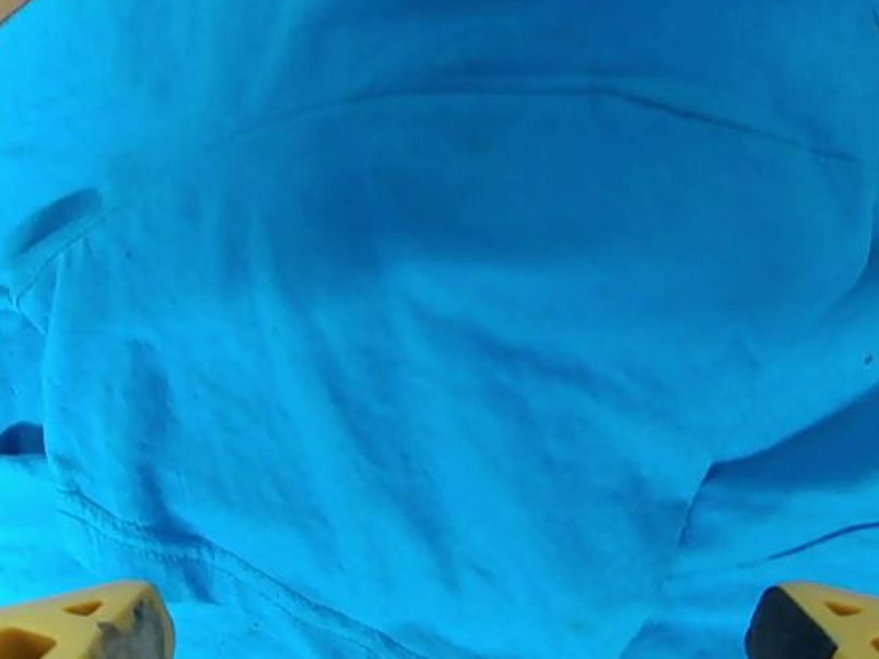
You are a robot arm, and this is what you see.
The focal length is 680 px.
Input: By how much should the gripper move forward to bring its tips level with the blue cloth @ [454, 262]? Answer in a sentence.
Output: The gripper's remaining advance to be level with the blue cloth @ [454, 262] is 7.2 cm.
